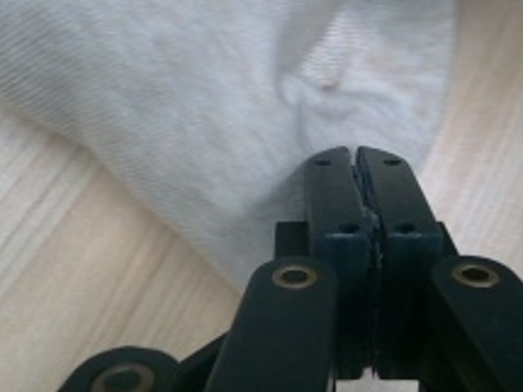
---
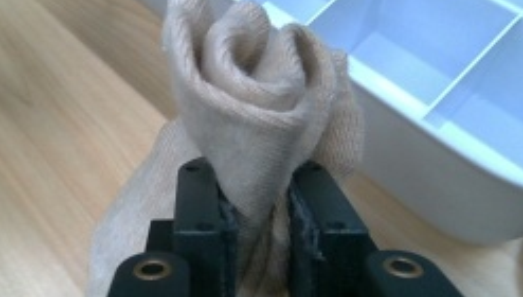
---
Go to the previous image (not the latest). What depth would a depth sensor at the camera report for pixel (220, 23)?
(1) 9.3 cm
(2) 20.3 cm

(1)

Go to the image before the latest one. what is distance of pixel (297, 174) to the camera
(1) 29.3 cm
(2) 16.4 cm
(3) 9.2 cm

(3)

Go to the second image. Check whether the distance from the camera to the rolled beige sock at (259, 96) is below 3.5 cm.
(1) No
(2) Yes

(1)

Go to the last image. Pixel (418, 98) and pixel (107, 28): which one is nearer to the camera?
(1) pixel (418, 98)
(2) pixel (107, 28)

(1)

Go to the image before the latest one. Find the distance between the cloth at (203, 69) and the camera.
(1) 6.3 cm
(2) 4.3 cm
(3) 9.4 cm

(3)

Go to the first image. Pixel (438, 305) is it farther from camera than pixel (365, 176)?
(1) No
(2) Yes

(1)

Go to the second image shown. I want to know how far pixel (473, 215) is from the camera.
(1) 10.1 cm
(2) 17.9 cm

(2)

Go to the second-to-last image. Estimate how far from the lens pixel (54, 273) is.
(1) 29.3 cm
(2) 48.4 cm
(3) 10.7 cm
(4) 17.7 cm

(3)

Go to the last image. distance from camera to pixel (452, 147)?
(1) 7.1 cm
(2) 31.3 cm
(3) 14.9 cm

(3)

